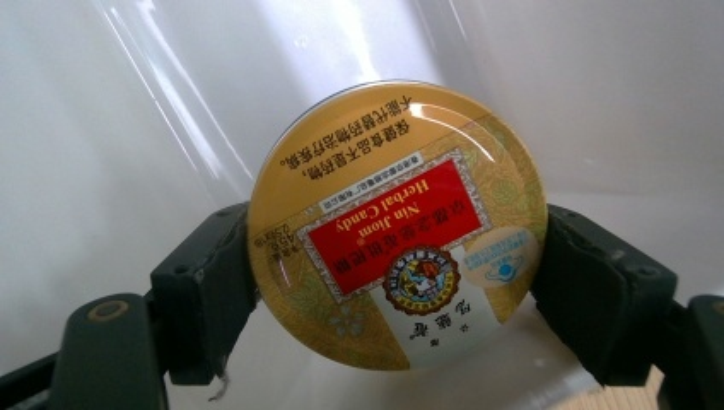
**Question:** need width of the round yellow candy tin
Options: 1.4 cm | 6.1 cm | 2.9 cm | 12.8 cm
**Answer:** 6.1 cm

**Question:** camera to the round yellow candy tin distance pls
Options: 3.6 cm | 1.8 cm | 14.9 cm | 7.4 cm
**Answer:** 7.4 cm

